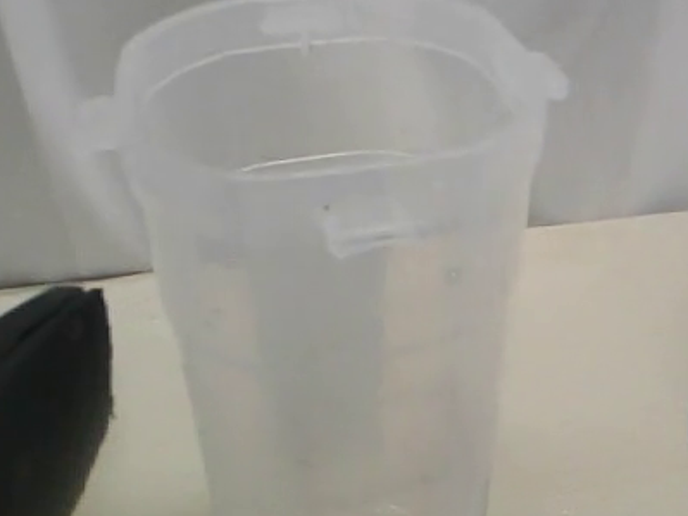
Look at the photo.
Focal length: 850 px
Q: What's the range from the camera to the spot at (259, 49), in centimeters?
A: Roughly 34.0 cm
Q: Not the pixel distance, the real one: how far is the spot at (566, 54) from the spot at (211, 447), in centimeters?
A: Roughly 21.5 cm
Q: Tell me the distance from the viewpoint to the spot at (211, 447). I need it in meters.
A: Roughly 0.290 m
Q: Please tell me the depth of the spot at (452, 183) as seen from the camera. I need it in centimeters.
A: Roughly 39.2 cm
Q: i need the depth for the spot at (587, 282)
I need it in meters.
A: Roughly 0.360 m
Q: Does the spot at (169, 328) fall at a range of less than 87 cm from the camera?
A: Yes
